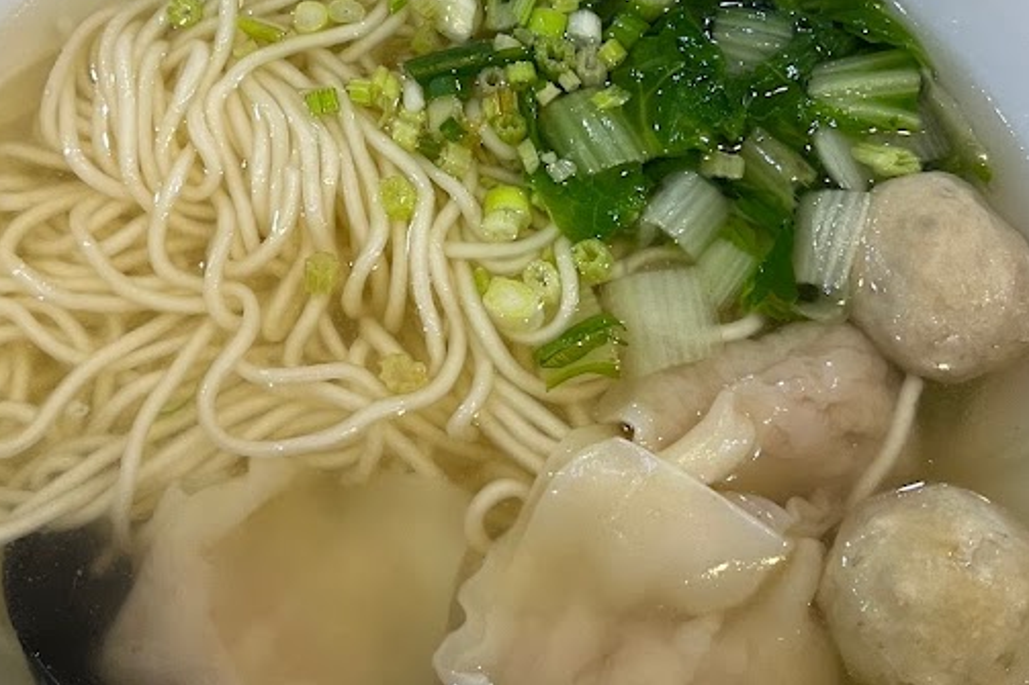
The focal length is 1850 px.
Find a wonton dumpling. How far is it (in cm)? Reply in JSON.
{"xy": [643, 628], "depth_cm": 23.1}
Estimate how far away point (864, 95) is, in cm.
24.9
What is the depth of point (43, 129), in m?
0.264
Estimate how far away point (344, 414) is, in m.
0.251
